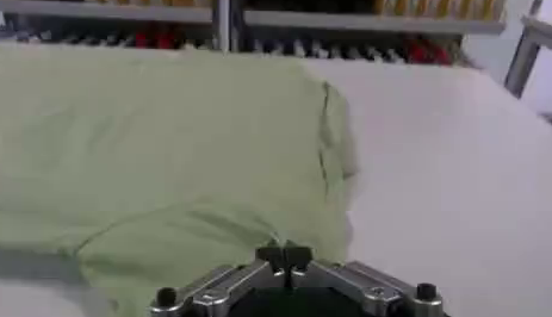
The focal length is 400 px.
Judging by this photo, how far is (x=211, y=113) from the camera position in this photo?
467mm

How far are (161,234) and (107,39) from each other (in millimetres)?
1436

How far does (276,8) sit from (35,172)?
3.688ft

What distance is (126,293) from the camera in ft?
0.744

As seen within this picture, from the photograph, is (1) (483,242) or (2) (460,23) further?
(2) (460,23)

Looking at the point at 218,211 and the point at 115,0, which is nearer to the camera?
the point at 218,211

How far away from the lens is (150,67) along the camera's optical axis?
59.7 centimetres

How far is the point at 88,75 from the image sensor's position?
21.82 inches

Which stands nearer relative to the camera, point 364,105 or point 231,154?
point 231,154

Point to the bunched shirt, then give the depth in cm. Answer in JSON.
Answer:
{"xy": [116, 147], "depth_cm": 38.7}

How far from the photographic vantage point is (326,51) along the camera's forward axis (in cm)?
141.9

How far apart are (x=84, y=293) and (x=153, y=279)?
0.044m

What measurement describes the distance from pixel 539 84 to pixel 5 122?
2.463 meters

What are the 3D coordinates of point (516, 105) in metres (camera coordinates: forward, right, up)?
(0.552, 0.336, 0.074)

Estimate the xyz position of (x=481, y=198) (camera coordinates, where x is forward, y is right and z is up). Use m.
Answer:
(0.351, 0.183, -0.036)

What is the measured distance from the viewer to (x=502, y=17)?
53.20 inches

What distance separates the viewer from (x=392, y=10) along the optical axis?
133.8cm

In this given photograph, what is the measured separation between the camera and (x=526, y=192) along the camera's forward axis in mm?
363
